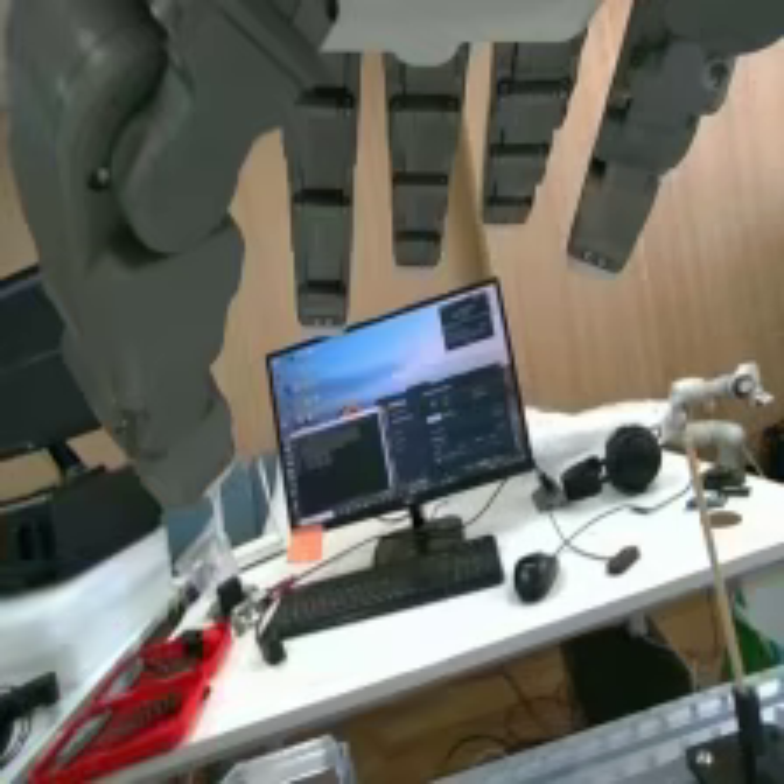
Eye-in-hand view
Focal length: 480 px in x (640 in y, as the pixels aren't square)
To crop away whatever lies beyond the mouse, on the side opposite the monitor, which edge of the image would you trim, right or left?
right
Moving rightward in the image from the mouse, is the gripper heading away from or toward the monitor?
away from
Sorting by position in the frame with the lowest in the image listed first, which of the monitor or the mouse comes first?
the mouse
